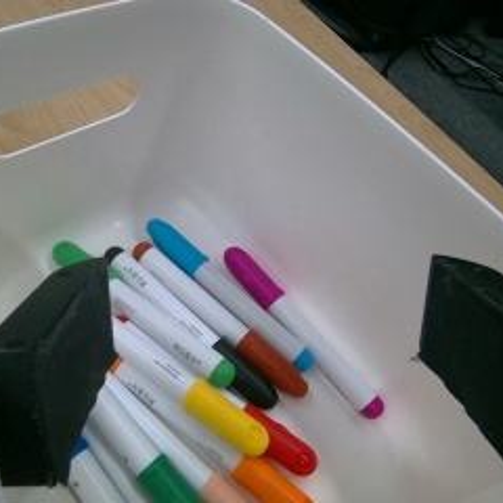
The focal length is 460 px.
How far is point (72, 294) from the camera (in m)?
0.080
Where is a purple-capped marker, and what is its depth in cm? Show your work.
Pixel: (246, 269)
Endpoints: (227, 250), (378, 415)
Size in the image = sqrt((378 - 227)^2 + (415 - 250)^2) = 224 px
True size: about 13.6 cm
Distance from the camera = focal length * true size / size in the image = 460 * 13.6 / 224 = 27.9 cm
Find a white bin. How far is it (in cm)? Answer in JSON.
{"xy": [252, 151], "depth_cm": 26.5}
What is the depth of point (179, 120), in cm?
27.0
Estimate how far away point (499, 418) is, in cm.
7.5
